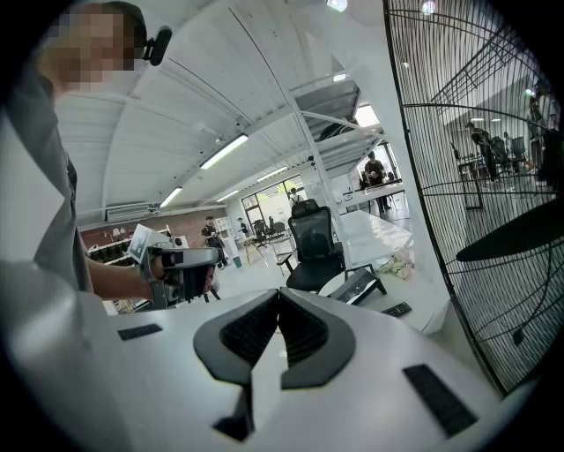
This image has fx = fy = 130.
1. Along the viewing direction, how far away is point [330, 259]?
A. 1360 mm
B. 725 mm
A
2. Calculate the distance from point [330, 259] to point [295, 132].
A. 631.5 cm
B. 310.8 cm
B
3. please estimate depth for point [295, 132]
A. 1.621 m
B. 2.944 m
B
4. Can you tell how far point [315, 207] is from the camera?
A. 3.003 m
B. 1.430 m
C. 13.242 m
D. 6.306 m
B
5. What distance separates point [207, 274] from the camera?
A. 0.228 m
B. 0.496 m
A
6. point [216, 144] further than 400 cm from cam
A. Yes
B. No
B
